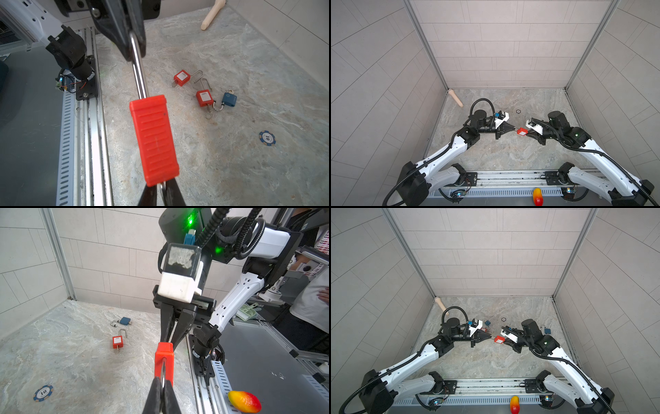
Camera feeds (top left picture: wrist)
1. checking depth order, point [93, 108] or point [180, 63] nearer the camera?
Point [93, 108].
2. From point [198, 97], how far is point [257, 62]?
293 mm.
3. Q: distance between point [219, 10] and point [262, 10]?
182 mm.
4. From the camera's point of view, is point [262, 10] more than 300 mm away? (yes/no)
Yes.
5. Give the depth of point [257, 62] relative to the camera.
441 mm.
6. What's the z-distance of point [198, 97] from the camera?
371 mm.
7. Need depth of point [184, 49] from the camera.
489 mm.
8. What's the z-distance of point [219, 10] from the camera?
604 mm.
